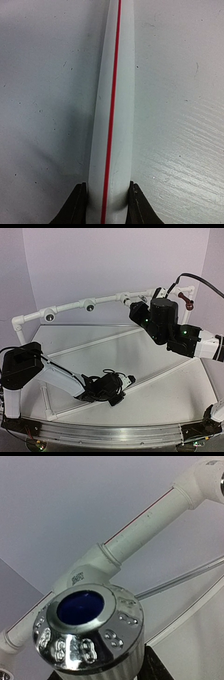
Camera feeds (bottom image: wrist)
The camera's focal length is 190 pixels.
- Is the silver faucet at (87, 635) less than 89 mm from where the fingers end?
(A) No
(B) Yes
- B
